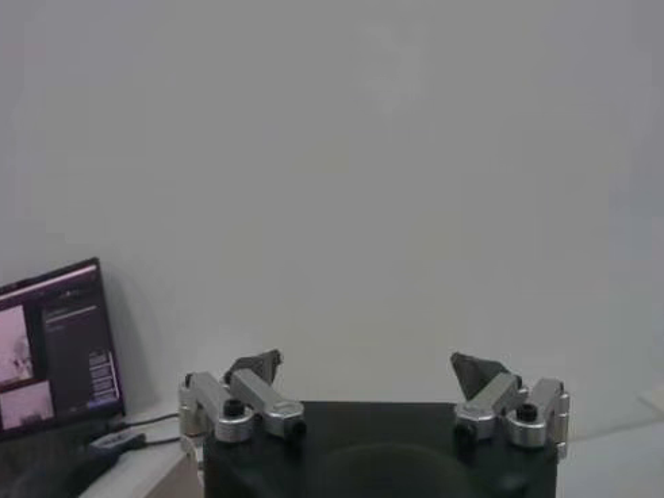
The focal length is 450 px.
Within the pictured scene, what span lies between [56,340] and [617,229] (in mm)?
837

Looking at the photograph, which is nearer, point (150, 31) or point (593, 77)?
point (593, 77)

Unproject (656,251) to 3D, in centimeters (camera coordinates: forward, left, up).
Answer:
(58.4, -44.4, -0.3)

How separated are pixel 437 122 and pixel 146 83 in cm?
44.6

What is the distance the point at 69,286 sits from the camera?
69.5 centimetres

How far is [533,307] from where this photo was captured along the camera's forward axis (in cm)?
61.3

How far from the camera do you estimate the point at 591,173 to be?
593 mm

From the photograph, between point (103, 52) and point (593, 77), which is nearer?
point (593, 77)

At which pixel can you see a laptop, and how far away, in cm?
[25, 359], 70.1 cm

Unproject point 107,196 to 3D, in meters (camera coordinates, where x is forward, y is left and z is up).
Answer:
(0.712, 0.352, 0.081)

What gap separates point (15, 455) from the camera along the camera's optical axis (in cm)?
65.5

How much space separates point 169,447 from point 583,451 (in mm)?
527

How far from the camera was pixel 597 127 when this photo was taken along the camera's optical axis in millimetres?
590

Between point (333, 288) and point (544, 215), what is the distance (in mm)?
316

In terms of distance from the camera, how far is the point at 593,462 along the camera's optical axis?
1.802 feet

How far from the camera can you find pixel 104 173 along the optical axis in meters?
0.711

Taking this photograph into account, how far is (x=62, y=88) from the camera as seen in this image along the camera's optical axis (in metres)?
0.717
